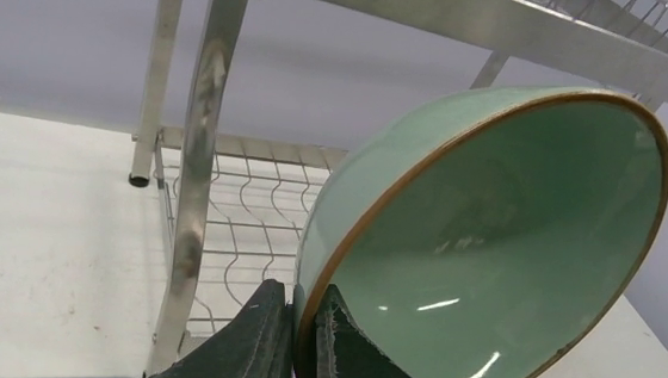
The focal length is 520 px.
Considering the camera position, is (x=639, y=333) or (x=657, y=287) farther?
(x=657, y=287)

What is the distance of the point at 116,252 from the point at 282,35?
0.34 m

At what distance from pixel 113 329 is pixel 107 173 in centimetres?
21.7

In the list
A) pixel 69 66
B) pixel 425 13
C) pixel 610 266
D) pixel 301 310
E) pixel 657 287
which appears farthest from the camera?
pixel 657 287

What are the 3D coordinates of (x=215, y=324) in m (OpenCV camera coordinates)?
(-0.117, 0.134, 0.497)

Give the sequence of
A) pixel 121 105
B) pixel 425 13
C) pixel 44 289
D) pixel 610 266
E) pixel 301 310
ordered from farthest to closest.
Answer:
pixel 121 105 > pixel 44 289 > pixel 425 13 > pixel 610 266 > pixel 301 310

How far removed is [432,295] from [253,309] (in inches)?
3.44

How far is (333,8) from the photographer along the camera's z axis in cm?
67.5

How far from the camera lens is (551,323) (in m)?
0.18

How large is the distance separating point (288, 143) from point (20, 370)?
1.424 ft

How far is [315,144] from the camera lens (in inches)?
31.09

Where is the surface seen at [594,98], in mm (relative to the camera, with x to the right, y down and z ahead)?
(61, -21, 124)

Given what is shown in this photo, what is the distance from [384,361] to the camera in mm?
85

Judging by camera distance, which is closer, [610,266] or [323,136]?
[610,266]

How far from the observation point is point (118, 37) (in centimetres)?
63.0

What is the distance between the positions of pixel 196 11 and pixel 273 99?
6.41 inches

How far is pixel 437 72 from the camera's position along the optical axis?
2.556ft

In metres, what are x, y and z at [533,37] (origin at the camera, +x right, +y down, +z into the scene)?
(0.117, -0.088, 0.314)

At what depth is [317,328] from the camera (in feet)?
0.35

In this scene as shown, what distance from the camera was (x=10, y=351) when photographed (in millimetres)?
401

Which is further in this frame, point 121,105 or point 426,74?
point 426,74

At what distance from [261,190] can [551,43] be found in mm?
439

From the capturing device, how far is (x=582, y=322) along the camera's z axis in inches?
6.95
